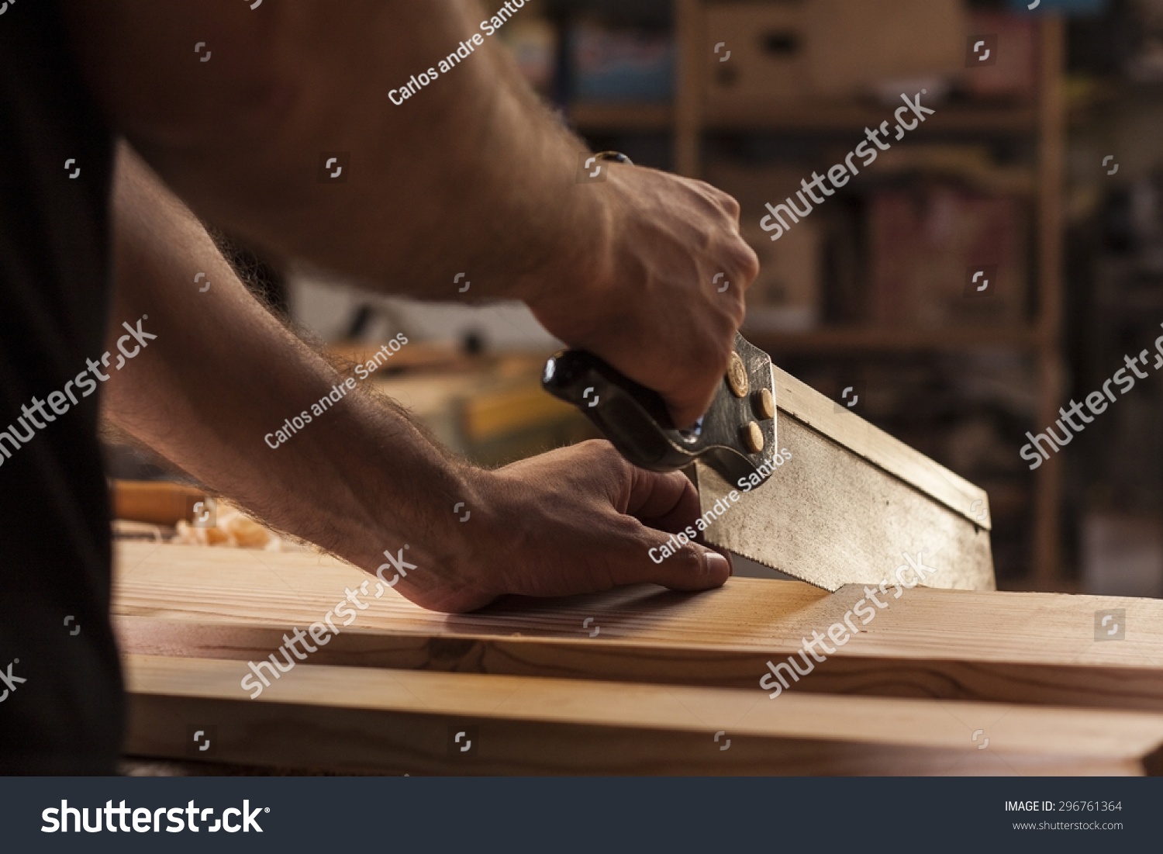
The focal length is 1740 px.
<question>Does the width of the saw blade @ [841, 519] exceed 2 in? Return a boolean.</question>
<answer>True</answer>
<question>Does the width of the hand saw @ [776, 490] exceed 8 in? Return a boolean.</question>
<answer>False</answer>
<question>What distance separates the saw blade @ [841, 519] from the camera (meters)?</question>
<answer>1.096 m</answer>
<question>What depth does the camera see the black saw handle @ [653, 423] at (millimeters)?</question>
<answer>933 mm</answer>
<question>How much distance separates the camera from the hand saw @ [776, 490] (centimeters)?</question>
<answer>105.2 cm</answer>
